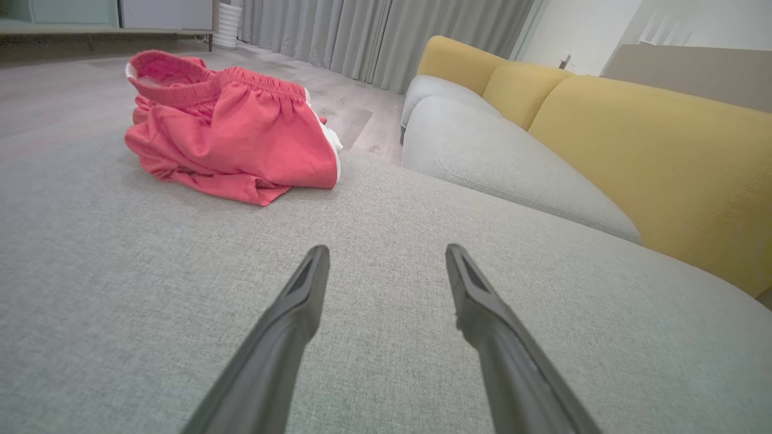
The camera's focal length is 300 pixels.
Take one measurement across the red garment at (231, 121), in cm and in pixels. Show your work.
Physical span ≈ 11.4 cm
Edge pixels: (215, 194), (244, 69)
Apparent span = √((244 − 215)² + (194 − 69)²) = 128 px
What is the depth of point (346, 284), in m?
0.211
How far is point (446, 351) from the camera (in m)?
0.191
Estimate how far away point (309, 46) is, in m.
3.330
